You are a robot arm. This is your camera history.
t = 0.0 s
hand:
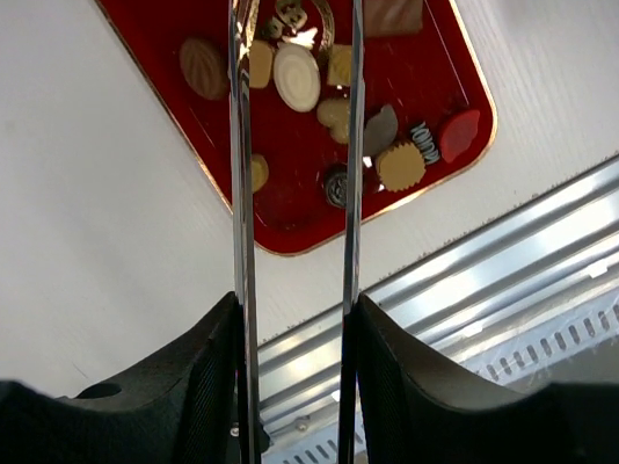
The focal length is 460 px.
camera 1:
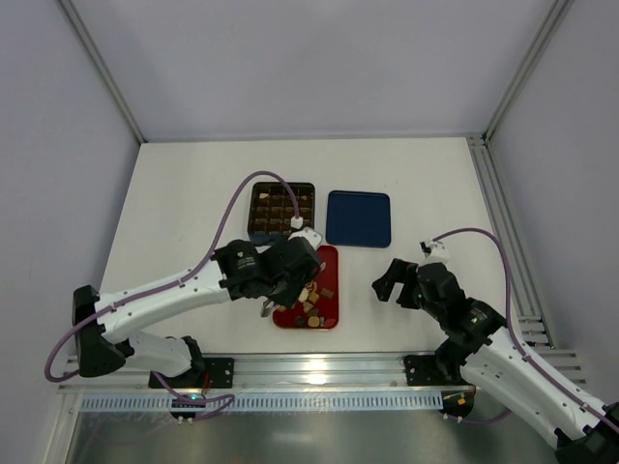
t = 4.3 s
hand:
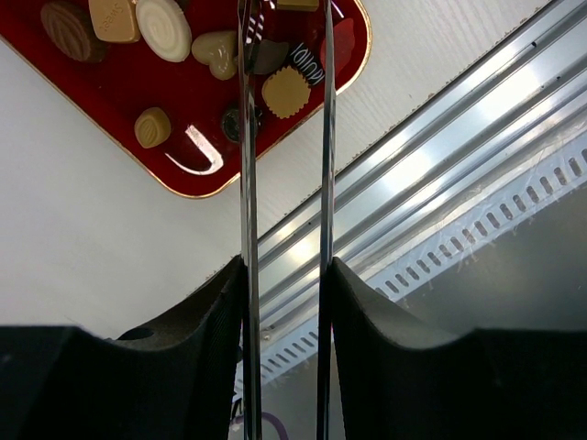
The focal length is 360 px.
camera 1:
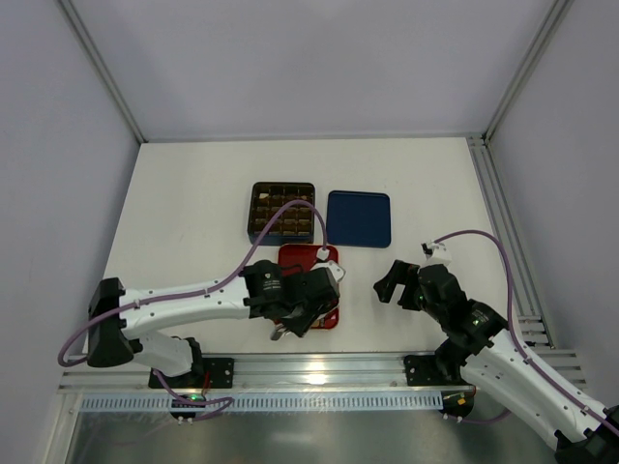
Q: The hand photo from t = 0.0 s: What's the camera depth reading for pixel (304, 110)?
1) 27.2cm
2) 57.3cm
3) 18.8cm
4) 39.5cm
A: 1
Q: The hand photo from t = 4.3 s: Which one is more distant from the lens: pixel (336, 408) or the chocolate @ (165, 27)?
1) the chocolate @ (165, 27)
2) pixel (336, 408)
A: 2
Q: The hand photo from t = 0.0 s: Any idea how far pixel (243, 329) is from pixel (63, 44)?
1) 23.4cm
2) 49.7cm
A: 1
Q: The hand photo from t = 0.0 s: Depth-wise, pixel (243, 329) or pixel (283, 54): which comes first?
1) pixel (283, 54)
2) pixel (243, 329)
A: 2
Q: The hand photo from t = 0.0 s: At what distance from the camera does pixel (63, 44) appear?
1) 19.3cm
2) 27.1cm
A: 2
